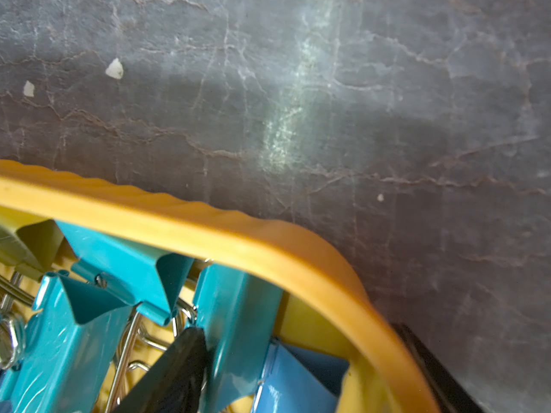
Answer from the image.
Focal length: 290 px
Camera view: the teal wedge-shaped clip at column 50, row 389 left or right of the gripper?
left

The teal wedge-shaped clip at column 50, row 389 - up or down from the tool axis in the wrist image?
down

